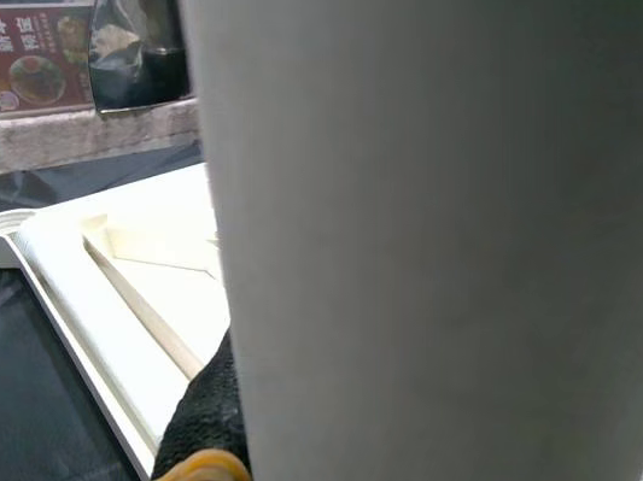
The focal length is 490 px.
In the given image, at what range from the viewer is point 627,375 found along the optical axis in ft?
0.161

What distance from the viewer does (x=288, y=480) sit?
6.3 centimetres

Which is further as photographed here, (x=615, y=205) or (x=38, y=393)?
(x=38, y=393)

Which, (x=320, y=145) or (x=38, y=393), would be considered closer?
(x=320, y=145)

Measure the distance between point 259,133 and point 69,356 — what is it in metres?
0.345

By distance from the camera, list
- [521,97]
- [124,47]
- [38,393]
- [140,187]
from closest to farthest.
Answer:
[521,97], [38,393], [140,187], [124,47]

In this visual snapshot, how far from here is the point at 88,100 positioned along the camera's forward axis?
982 mm

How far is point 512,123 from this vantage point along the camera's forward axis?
0.131 feet

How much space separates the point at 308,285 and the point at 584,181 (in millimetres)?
27

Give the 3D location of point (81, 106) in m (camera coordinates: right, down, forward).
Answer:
(-0.471, -0.264, 0.981)

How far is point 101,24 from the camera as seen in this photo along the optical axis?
93.1 centimetres

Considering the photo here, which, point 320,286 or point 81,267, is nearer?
point 320,286

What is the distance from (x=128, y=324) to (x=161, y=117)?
812 millimetres

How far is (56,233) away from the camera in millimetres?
397

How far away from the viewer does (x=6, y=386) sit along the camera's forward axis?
1.023ft

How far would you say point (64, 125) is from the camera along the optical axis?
0.956m

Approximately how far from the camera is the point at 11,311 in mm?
384

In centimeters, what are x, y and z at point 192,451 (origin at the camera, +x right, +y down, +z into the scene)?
(-1.8, 3.0, 7.0)

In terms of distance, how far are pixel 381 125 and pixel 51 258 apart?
0.384m

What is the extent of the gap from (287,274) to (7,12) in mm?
1074

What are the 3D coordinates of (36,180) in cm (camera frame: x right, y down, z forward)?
(-36.8, -7.8, 64.8)

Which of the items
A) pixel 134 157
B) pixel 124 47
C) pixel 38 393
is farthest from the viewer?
pixel 124 47
